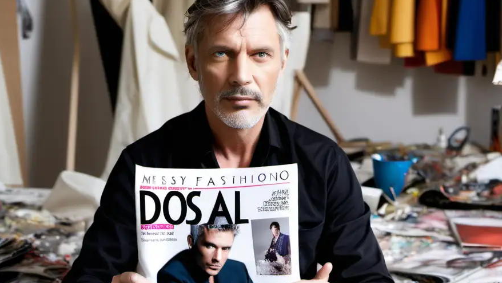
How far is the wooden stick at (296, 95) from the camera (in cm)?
300.6
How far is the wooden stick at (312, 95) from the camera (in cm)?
285.5
